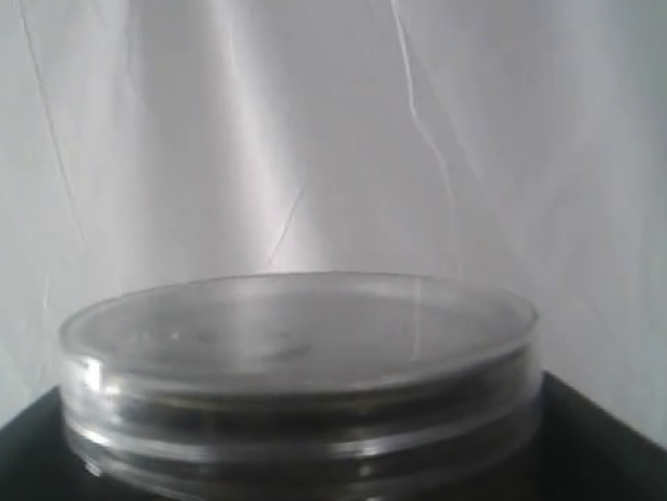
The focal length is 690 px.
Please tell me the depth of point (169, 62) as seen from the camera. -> 600 mm
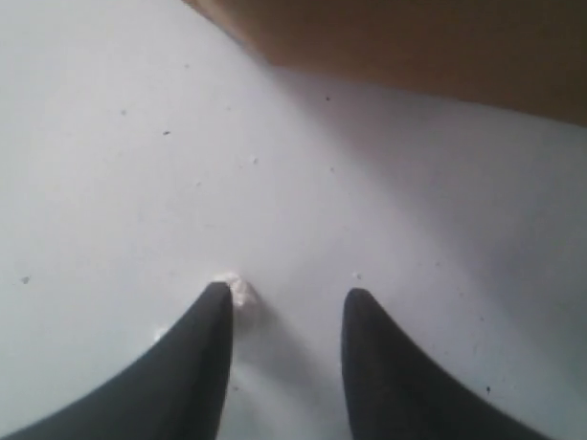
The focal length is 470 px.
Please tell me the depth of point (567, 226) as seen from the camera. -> 141 mm
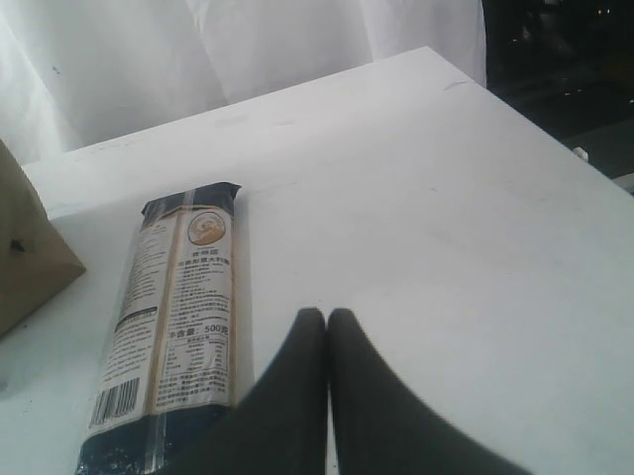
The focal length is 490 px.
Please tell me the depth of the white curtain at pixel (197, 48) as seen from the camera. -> 737 mm
